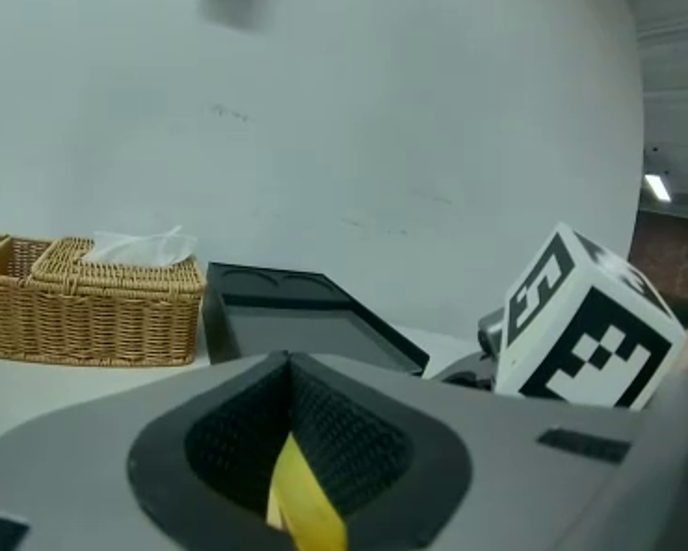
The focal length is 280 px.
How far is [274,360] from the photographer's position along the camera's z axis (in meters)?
0.108

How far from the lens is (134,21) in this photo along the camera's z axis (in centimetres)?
24.9

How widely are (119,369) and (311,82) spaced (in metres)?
0.499

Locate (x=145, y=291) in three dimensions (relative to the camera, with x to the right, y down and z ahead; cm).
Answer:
(-19.0, 2.3, 23.5)

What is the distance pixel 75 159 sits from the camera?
29.4 centimetres

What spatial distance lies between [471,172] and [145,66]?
0.676 meters

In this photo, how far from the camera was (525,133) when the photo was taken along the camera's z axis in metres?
0.628

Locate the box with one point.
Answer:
[305, 538]

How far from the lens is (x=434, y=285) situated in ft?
2.120

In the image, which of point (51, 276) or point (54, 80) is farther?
point (54, 80)

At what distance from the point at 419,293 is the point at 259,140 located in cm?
45.9

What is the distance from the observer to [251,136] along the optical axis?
39.7cm

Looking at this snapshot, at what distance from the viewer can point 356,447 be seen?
81mm

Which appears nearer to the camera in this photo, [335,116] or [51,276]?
[51,276]

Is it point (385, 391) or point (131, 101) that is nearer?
point (385, 391)

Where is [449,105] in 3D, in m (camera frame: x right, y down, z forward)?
(0.236, -0.343, 0.517)

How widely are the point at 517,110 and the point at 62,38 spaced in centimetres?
99.3

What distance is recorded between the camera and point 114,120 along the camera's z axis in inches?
11.81
